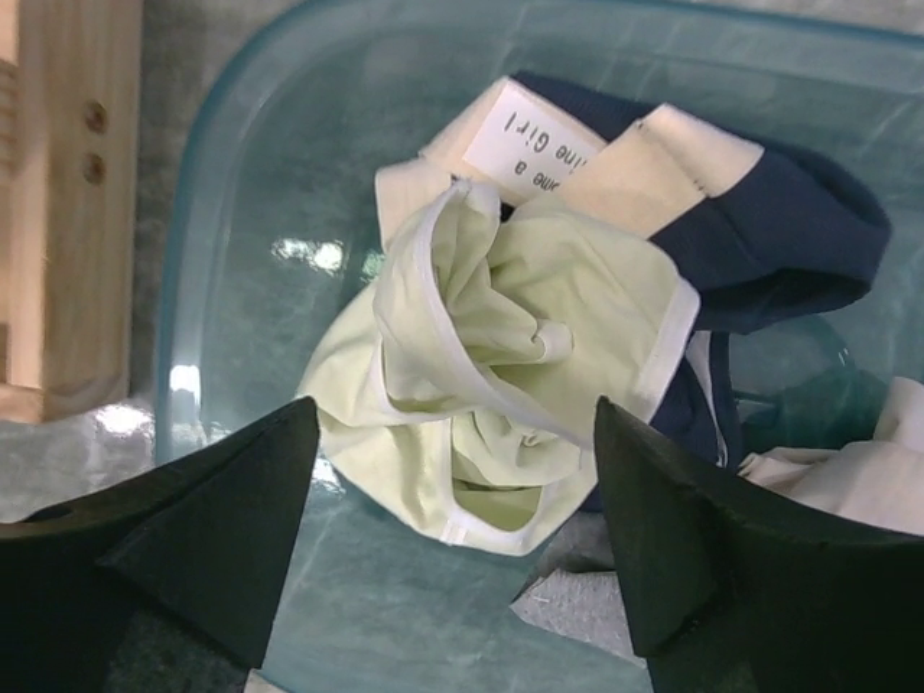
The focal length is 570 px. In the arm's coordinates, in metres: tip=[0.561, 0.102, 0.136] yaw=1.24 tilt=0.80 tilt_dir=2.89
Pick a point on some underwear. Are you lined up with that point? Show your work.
Underwear: at (491, 376)
Spot straight below the gripper: (455, 409)
Error right in the picture ~ 0.009 m
Error up in the picture ~ 0.010 m
Picture right, in the arm's axes = (cos(yaw), sin(yaw)) = (cos(1.24), sin(1.24)) = (0.325, 0.946)
Picture up, in the arm's axes = (-sin(yaw), cos(yaw)) = (-0.946, 0.325)
Move = error right * picture right + error up * picture up = 0.009 * (0.325, 0.946) + 0.010 * (-0.946, 0.325) = (-0.007, 0.012) m
Goal = tip + move = (0.561, 0.102) + (-0.007, 0.012) = (0.554, 0.114) m
Distance to move = sqrt((-0.007)**2 + 0.012**2) = 0.014 m
Lined up (within 0.02 m)? 0.014 < 0.02, so yes
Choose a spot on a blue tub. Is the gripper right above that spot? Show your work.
Blue tub: at (217, 246)
Spot straight below the gripper: (455, 409)
Error right in the picture ~ -0.083 m
Error up in the picture ~ 0.048 m
Picture right, in the arm's axes = (cos(yaw), sin(yaw)) = (cos(1.24), sin(1.24)) = (0.325, 0.946)
Picture up, in the arm's axes = (-sin(yaw), cos(yaw)) = (-0.946, 0.325)
Move = error right * picture right + error up * picture up = -0.083 * (0.325, 0.946) + 0.048 * (-0.946, 0.325) = (-0.072, -0.063) m
Goal = tip + move = (0.561, 0.102) + (-0.072, -0.063) = (0.489, 0.039) m
Distance to move = sqrt((-0.072)**2 + (-0.063)**2) = 0.096 m
Lined up (within 0.02 m)? 0.096 >= 0.02, so no
